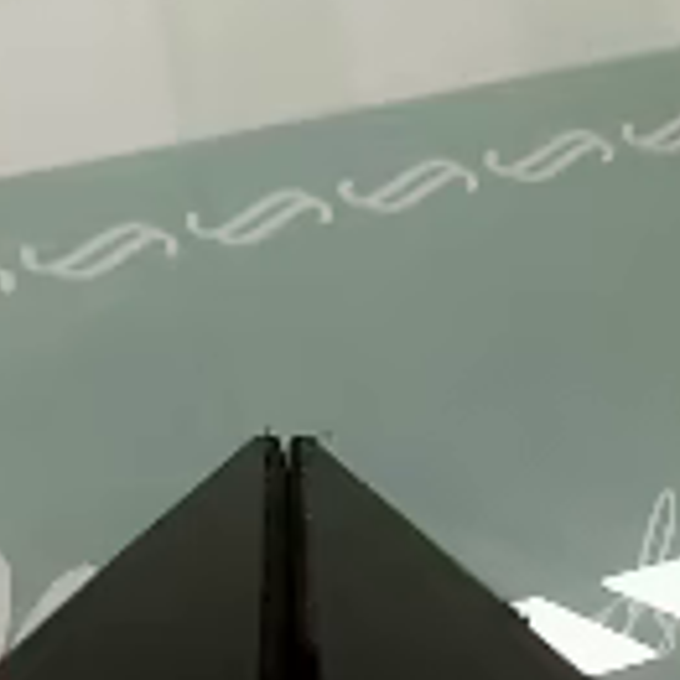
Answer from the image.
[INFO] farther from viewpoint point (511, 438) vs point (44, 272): point (511, 438)
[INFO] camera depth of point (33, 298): 256 mm
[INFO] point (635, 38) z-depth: 286 mm
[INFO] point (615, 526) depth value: 317 mm
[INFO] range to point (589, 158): 290 mm
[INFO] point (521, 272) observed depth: 291 mm
